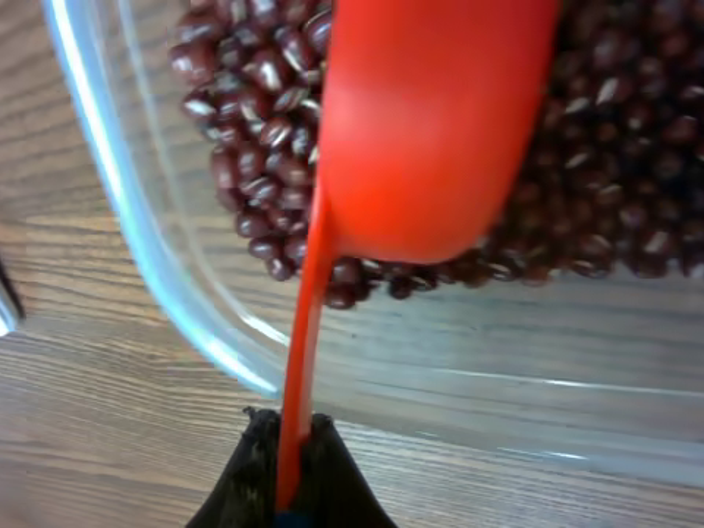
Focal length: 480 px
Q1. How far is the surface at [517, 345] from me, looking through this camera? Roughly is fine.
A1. 16 cm

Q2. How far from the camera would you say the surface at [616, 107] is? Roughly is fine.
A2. 10 cm

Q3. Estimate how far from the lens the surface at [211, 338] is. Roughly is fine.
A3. 10 cm

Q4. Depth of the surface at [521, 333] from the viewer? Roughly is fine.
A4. 16 cm

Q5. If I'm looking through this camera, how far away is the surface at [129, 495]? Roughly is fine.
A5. 30 cm

